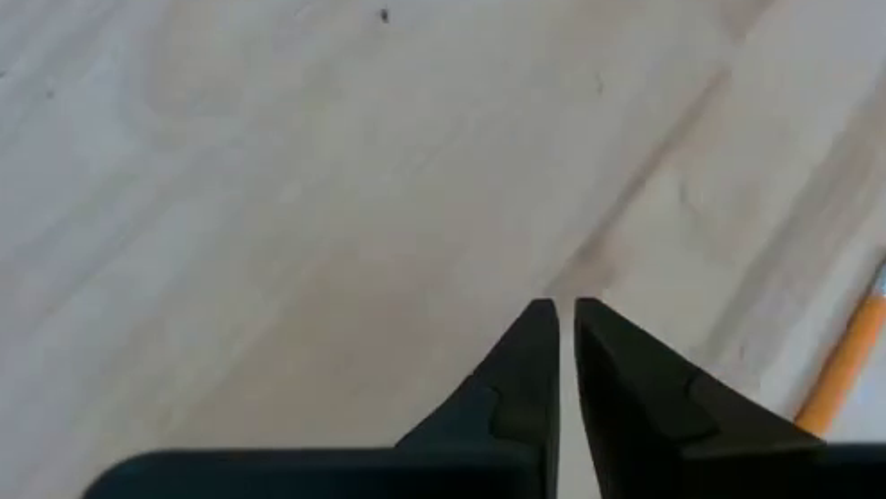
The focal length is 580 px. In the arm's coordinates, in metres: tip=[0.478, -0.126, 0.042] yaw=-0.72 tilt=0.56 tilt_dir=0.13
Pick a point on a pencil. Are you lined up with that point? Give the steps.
Pencil: pixel (847, 349)
Spot straight below the gripper: (489, 302)
Offset right in the image ~ 0.119 m
Offset up in the image ~ -0.019 m
Image right, in the arm's axes = (cos(yaw), sin(yaw)) = (cos(-0.72), sin(-0.72)) = (0.752, -0.659)
Image up, in the arm's axes = (-sin(yaw), cos(yaw)) = (0.659, 0.752)
Move = offset right * image right + offset up * image up = 0.119 * (0.752, -0.659) + (-0.019) * (0.659, 0.752) = (0.077, -0.093) m
Target = tip + move = (0.478, -0.126) + (0.077, -0.093) = (0.555, -0.219) m
Length of the move = sqrt(0.077**2 + (-0.093)**2) = 0.121 m
Lined up (within 0.02 m)? 0.121 >= 0.02, so no
